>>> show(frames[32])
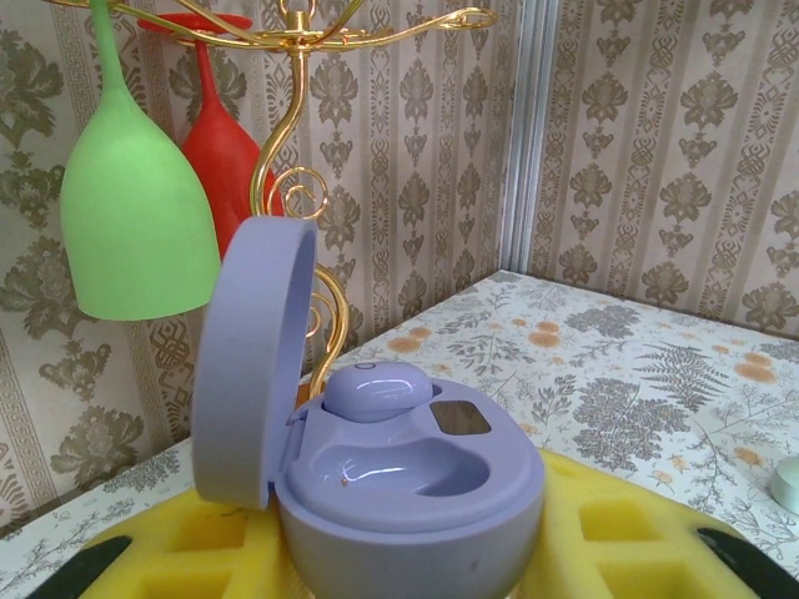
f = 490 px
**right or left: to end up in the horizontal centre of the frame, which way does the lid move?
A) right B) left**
A)

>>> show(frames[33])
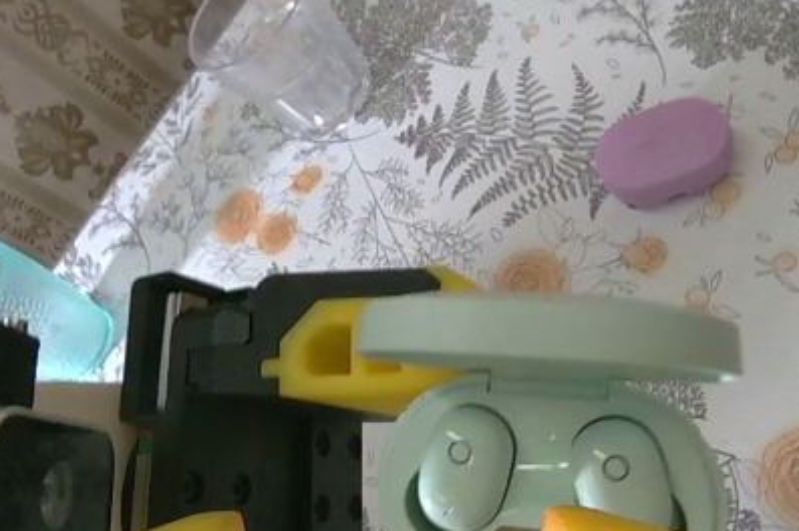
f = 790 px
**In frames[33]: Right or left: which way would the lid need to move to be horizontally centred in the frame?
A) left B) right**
A)

